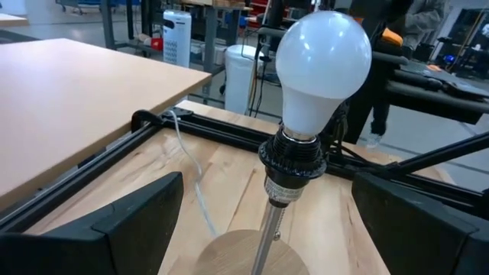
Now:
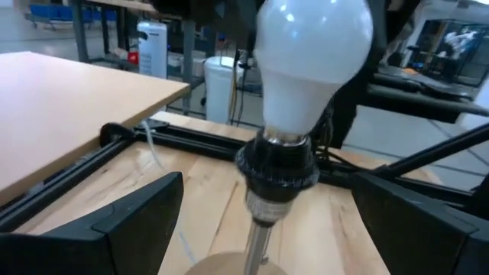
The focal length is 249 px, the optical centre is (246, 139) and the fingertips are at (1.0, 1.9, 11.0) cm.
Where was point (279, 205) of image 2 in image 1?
[292, 190]
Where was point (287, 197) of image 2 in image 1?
[299, 184]
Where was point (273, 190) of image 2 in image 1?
[288, 177]
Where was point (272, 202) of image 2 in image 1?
[286, 187]
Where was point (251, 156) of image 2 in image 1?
[271, 150]
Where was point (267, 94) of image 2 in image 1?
[286, 104]
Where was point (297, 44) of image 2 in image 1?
[311, 67]
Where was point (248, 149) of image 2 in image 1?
[269, 143]
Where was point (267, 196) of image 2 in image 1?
[283, 182]
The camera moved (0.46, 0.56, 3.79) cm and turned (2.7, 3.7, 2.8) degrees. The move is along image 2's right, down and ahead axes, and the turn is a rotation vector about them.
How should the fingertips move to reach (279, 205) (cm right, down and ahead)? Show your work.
In image 1: (292, 190)
Lens distortion: small
Without the rotation = (292, 190) rotated by (-2.7, -3.7, -2.8) degrees = (279, 200)
Shift in y = 200 - 205 = -5 px, too small to triangulate
Depth by eye ≈ 15.8 cm
Right of the camera = (x - centre x) * depth / focal length = (279 - 246) * 15.8 / 249 = 2.1 cm
Down from the camera = (y - centre y) * depth / focal length = (205 - 139) * 15.8 / 249 = 4.2 cm
Offset = (right, down, depth) - fingertips = (2.1, 4.2, 15.8) - (1.0, 1.9, 11.0) = (1.1, 2.3, 4.8) cm
Between the fingers? no
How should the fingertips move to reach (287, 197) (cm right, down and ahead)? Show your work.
In image 1: (299, 184)
Lens distortion: small
Without the rotation = (299, 184) rotated by (-2.7, -3.7, -2.8) degrees = (285, 193)
Shift in y = 193 - 197 = -4 px, too small to triangulate
Depth by eye ≈ 15.2 cm
Right of the camera = (x - centre x) * depth / focal length = (287 - 246) * 15.2 / 249 = 2.5 cm
Down from the camera = (y - centre y) * depth / focal length = (197 - 139) * 15.2 / 249 = 3.5 cm
Offset = (right, down, depth) - fingertips = (2.5, 3.5, 15.2) - (1.0, 1.9, 11.0) = (1.5, 1.6, 4.2) cm
Between the fingers? no
